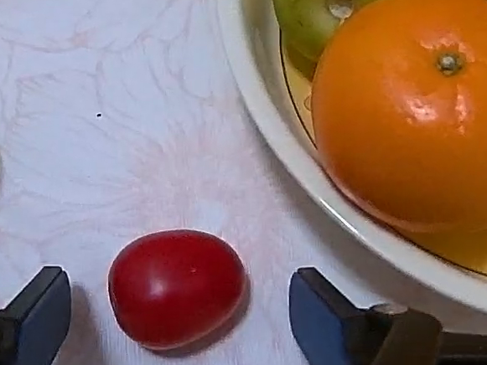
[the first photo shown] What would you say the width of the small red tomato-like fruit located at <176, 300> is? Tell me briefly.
roughly 1.4 inches
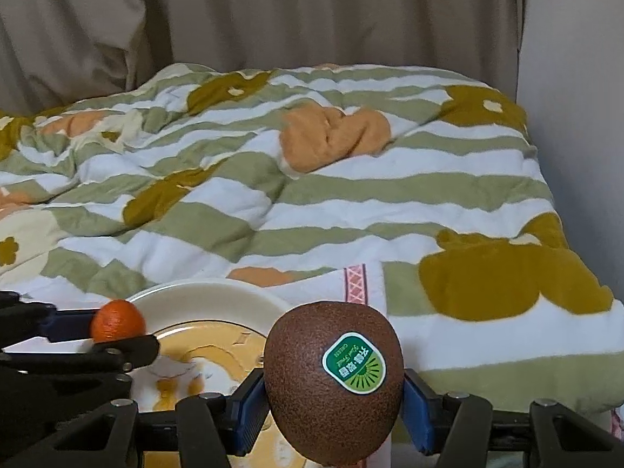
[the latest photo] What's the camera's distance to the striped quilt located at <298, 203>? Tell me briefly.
About 26.8 inches.
